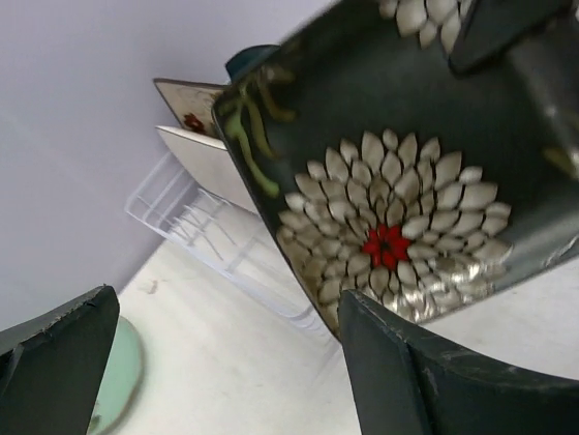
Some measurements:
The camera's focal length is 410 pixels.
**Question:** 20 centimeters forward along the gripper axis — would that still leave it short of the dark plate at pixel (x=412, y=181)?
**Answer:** nope

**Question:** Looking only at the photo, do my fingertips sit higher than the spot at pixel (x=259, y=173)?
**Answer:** Nope.

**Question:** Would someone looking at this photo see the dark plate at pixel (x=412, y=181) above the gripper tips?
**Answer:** Yep.

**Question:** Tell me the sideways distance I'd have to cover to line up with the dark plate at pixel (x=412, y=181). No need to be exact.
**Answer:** Looks like 4 inches right.

